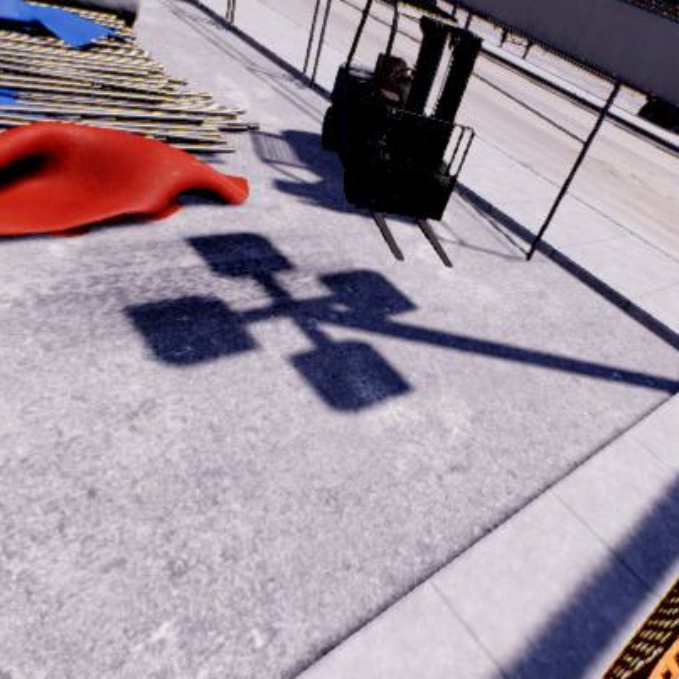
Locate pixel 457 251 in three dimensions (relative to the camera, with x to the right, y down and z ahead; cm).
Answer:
(150, -108, 661)

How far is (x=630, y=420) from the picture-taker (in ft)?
15.6

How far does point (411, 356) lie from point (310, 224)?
224 centimetres

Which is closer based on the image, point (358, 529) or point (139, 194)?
point (358, 529)

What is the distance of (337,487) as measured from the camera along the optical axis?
135 inches

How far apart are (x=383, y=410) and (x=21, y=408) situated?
2293mm

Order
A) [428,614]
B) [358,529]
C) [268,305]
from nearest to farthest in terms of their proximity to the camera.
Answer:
[428,614], [358,529], [268,305]

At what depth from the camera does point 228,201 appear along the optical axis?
19.4 feet

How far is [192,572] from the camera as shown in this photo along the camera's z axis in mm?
2828

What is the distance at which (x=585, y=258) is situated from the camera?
7194 mm

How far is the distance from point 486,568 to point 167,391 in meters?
2.32

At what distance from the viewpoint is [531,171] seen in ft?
32.5

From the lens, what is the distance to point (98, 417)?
3.45m

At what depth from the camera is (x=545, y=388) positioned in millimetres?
4811

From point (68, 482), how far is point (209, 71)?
8436mm

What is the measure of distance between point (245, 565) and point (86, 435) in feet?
4.04

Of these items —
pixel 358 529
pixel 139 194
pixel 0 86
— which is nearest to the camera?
pixel 358 529

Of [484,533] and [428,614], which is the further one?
[484,533]

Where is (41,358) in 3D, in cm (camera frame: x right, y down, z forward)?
(-189, 13, 372)

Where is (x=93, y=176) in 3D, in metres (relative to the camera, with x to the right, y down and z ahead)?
(-2.23, -1.50, 5.30)

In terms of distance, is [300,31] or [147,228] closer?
[147,228]

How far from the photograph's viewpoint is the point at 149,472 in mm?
3228

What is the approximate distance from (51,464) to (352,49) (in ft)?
20.8
